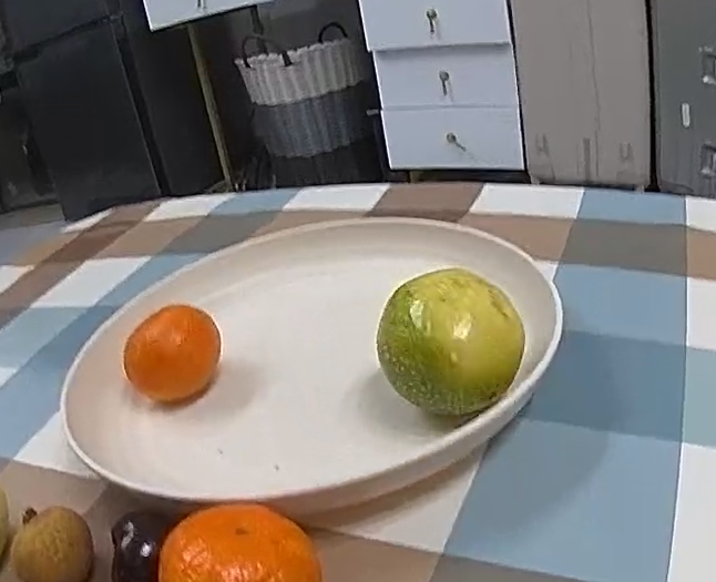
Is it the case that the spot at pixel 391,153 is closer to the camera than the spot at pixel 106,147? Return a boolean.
true
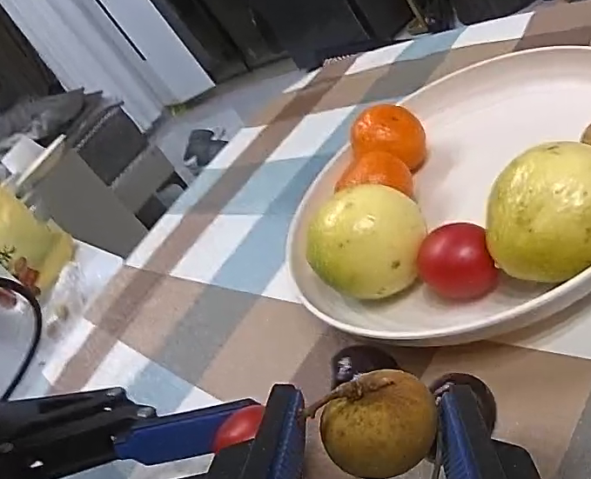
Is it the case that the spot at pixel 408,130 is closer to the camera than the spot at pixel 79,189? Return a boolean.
true
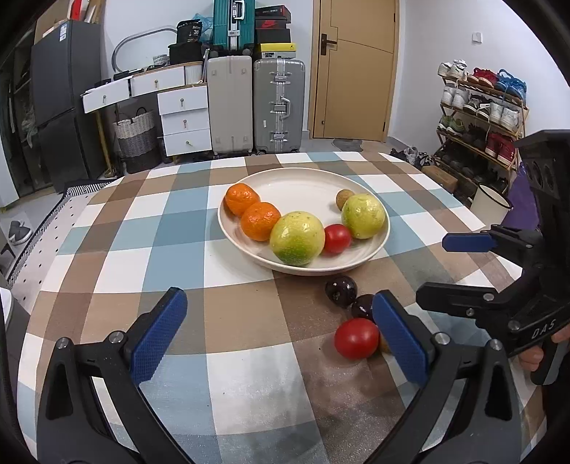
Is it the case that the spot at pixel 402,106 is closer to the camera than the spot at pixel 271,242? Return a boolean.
false
